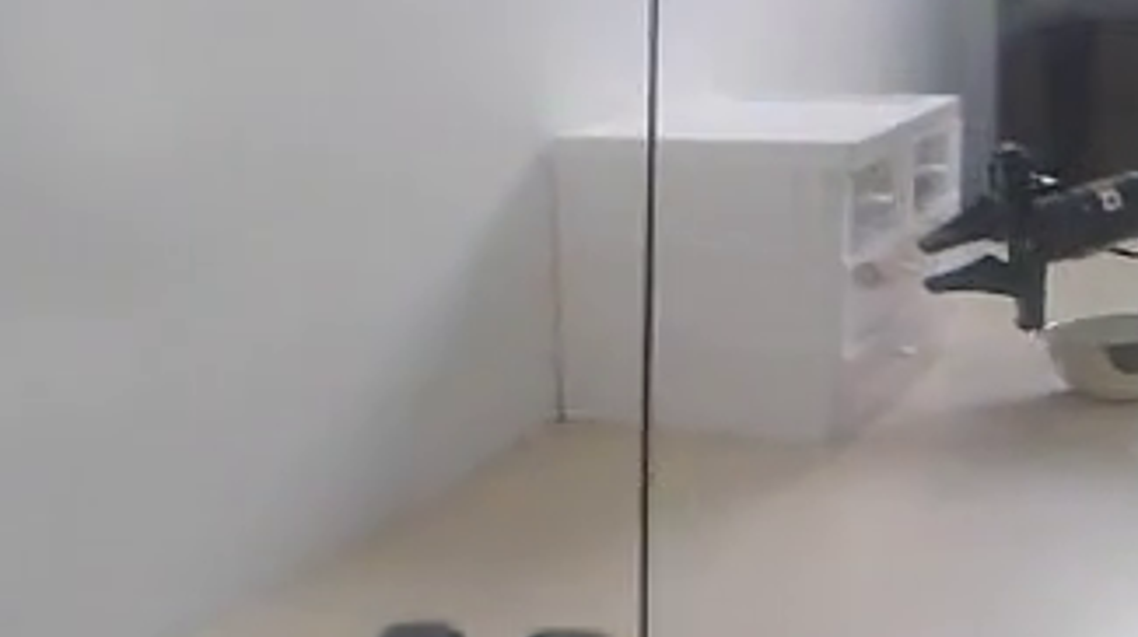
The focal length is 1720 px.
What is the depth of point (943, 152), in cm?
146.6
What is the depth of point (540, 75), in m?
1.31
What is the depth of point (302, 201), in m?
1.05
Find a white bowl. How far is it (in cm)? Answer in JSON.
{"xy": [1118, 348], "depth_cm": 139.6}
